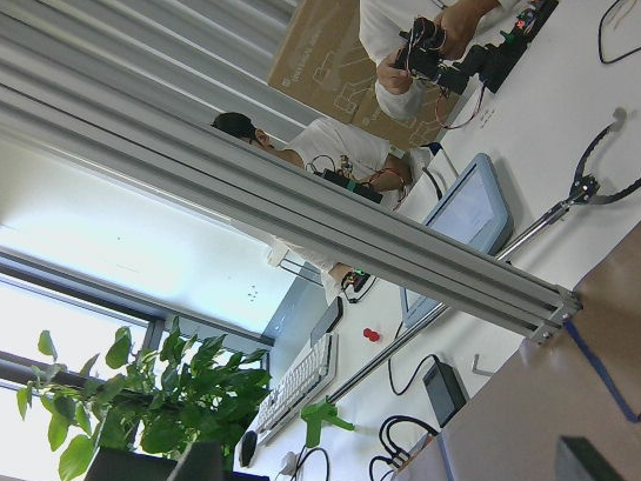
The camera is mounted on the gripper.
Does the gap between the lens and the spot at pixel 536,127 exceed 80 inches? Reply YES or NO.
NO
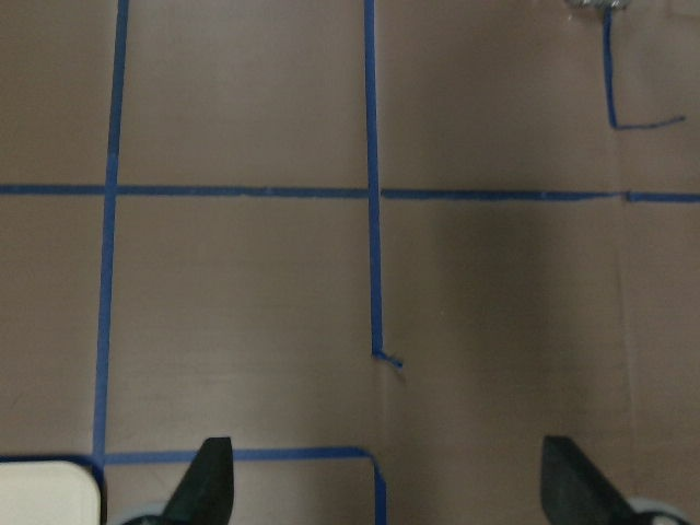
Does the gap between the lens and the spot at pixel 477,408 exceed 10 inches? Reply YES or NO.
YES
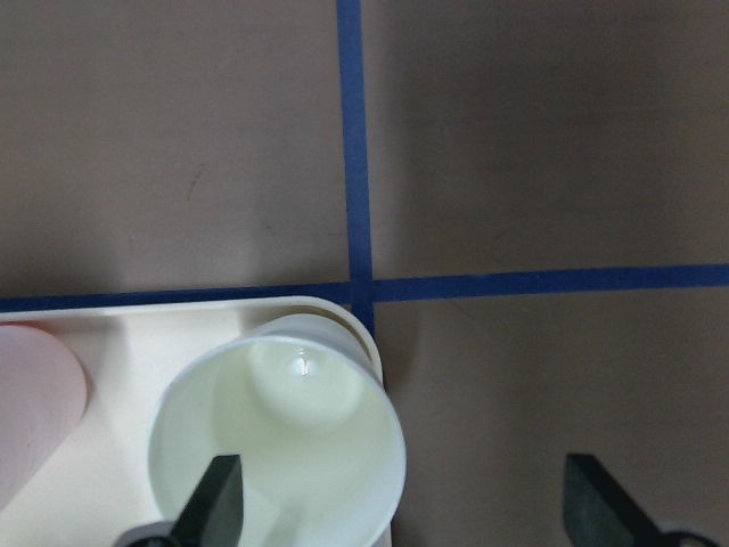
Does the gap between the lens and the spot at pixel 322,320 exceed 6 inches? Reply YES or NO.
YES
